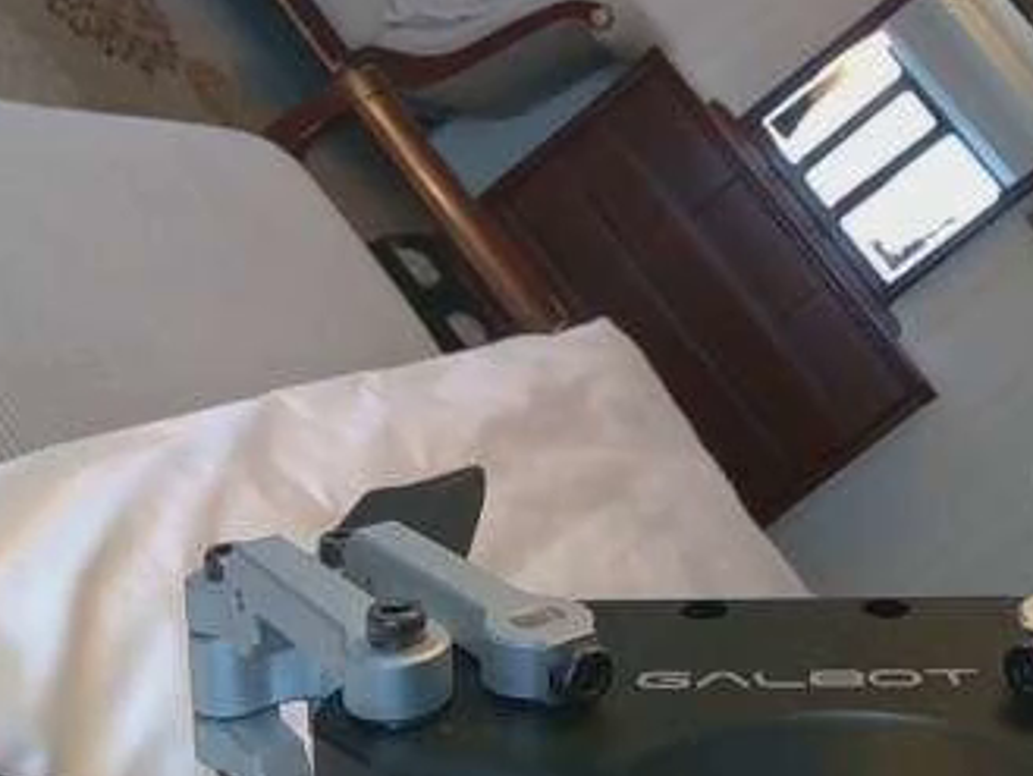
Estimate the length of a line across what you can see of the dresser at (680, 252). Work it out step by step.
Real size ~ 112.8 cm
Edge pixels: (576, 119), (844, 460)
Apparent size = sqrt((844 - 576)**2 + (460 - 119)**2) = 434 px
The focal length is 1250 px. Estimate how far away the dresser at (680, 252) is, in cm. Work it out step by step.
Distance = focal length * real size / apparent size = 1250 * 112.8 / 434 = 324.9 cm
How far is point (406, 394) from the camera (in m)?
1.091
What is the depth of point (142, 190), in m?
1.276
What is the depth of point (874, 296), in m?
3.576
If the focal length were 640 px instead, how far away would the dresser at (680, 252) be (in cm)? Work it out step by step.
Distance = focal length * real size / apparent size = 640 * 112.8 / 434 = 166.3 cm
